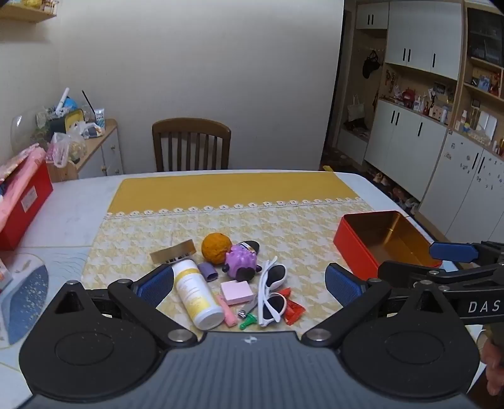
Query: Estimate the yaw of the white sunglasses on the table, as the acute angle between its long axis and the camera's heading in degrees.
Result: 3
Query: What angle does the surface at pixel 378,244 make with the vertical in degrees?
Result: 87
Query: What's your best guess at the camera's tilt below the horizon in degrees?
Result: 34
